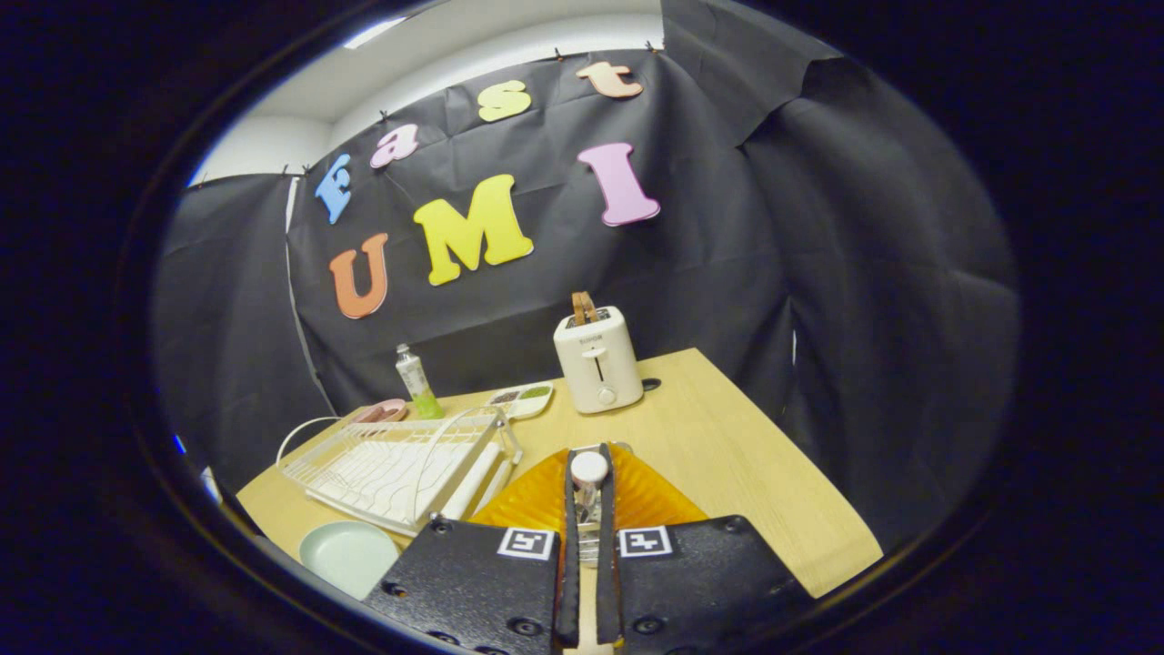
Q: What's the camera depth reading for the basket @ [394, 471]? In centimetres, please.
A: roughly 33.6 centimetres
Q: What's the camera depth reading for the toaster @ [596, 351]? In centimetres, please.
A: roughly 44.1 centimetres
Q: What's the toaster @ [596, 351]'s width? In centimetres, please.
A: roughly 11.4 centimetres
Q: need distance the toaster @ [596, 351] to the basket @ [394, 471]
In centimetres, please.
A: roughly 40.4 centimetres
